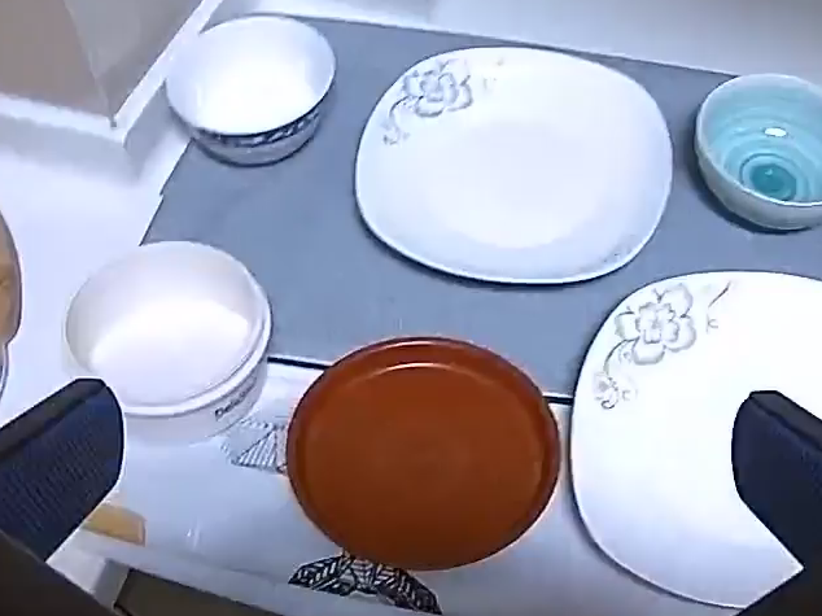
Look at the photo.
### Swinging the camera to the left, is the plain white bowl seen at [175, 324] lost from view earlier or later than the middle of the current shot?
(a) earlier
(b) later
b

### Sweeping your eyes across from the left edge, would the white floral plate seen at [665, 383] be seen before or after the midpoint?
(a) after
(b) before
a

